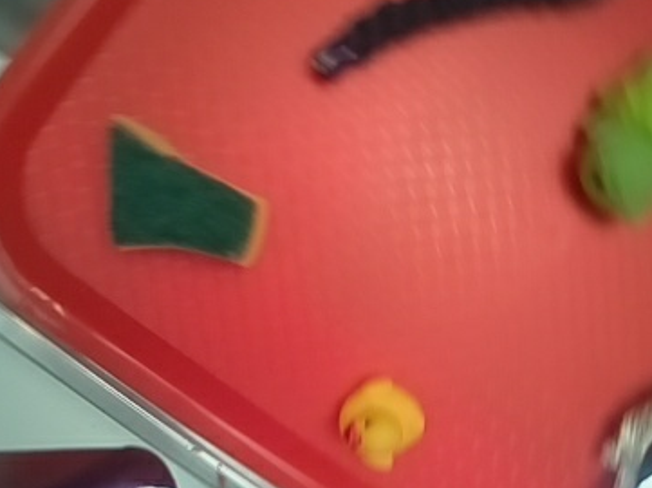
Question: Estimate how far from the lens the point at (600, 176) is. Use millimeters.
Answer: Looks like 227 millimeters.

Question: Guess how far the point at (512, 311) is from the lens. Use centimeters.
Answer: The point at (512, 311) sits about 25.3 centimeters away.

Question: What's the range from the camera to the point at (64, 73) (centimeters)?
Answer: 23.6 centimeters, roughly.

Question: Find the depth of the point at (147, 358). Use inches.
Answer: That's 9.4 inches.

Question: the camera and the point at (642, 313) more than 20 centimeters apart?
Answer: Yes

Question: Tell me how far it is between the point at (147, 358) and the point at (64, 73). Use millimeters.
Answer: Best guess: 114 millimeters.

